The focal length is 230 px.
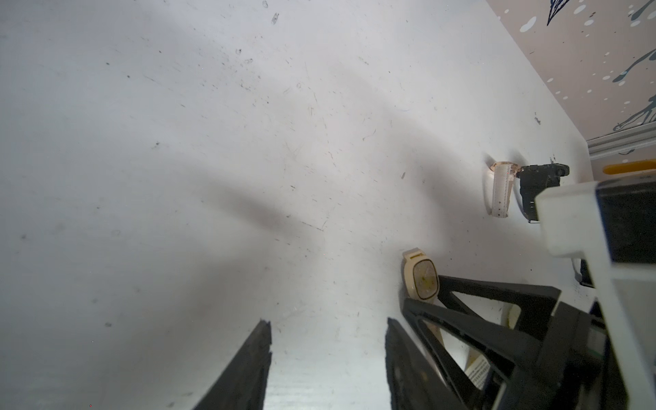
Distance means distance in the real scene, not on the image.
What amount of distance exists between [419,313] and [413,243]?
0.182ft

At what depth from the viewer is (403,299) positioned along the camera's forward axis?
0.612 feet

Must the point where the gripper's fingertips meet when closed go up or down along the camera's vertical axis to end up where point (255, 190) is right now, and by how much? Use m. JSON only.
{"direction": "up", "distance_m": 0.056}

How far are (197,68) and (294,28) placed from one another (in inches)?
3.37

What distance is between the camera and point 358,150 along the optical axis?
19.1cm

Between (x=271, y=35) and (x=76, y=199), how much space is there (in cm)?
14.9

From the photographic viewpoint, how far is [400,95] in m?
0.236

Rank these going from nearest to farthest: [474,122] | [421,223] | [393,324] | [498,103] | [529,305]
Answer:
[393,324]
[529,305]
[421,223]
[474,122]
[498,103]

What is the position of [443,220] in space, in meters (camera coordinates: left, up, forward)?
(-0.118, -0.019, 0.234)

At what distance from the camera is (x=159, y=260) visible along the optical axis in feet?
0.364

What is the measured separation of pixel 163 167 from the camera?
0.390 feet

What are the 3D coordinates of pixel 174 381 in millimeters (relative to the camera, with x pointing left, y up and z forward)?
(70, -78, 106)

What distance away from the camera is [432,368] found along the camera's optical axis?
0.069 metres

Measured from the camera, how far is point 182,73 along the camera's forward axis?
5.19 inches

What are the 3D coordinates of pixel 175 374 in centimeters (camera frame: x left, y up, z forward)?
(7.0, -7.5, 10.6)

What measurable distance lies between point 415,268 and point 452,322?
4.7cm

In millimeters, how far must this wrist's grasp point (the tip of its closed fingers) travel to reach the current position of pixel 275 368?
58

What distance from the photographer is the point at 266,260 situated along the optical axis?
0.137 m

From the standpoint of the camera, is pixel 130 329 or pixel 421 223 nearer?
pixel 130 329

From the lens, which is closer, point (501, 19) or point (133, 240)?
point (133, 240)

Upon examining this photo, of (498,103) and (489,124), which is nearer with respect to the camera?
(489,124)

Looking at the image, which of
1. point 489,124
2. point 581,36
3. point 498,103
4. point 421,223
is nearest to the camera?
point 421,223

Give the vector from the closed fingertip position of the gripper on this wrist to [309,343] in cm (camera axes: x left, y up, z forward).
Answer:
(1.0, -3.1, 4.5)

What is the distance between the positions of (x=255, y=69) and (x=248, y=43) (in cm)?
1.8

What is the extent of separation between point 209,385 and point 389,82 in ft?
0.844

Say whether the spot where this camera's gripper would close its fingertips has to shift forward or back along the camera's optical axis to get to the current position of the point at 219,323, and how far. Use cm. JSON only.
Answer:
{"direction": "forward", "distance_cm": 2.3}

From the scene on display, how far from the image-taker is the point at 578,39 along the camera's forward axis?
18.62 inches
